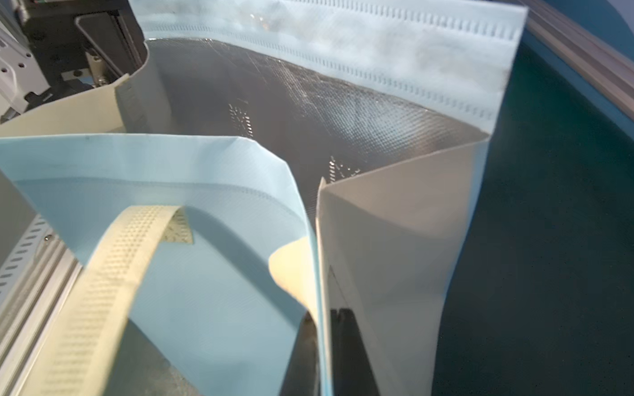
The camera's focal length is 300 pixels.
Input: Please verify whether the lens is less than 60 cm from the spot at x=503, y=382. Answer in JSON.
Output: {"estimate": true}
Input: So how far away from us is the spot at x=592, y=303 in this picture (cm)? A rough figure will do. Answer in JSON.
Output: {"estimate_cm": 30}
Input: So how far away from us is the spot at x=573, y=136 in this picture (cm)? A rough figure will do. Answer in JSON.
Output: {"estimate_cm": 41}
